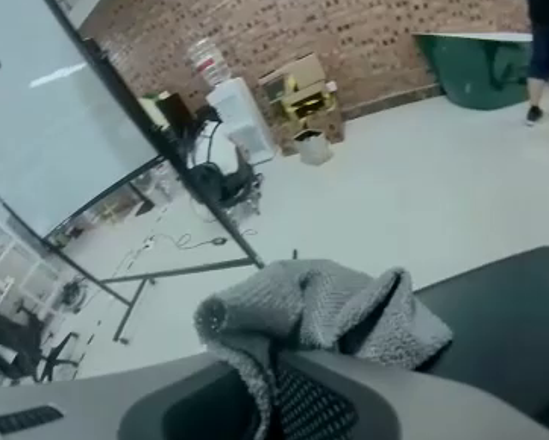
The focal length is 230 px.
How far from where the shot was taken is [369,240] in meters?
1.134

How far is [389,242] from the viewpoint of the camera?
1074 millimetres

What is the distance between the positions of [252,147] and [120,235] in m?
2.268

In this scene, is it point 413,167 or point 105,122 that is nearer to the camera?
point 105,122

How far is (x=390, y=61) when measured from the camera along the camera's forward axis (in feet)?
5.872

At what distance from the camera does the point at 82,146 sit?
0.516 meters

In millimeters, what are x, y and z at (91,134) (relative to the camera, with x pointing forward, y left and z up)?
(486, 481, 233)

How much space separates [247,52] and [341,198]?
1.710 meters

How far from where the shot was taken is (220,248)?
167.2 centimetres

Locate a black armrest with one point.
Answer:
(520, 296)

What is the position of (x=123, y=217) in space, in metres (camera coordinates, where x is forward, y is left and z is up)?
(3.384, 2.519, 0.057)

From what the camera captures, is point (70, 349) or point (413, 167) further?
point (70, 349)

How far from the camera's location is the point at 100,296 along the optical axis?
79.70 inches

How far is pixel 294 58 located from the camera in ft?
6.343

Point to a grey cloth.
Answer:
(310, 308)

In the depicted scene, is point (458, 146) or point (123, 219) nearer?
point (458, 146)

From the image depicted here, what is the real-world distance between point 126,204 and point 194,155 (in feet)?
8.698

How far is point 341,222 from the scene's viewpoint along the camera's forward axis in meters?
1.307

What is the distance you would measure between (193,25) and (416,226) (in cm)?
257.5
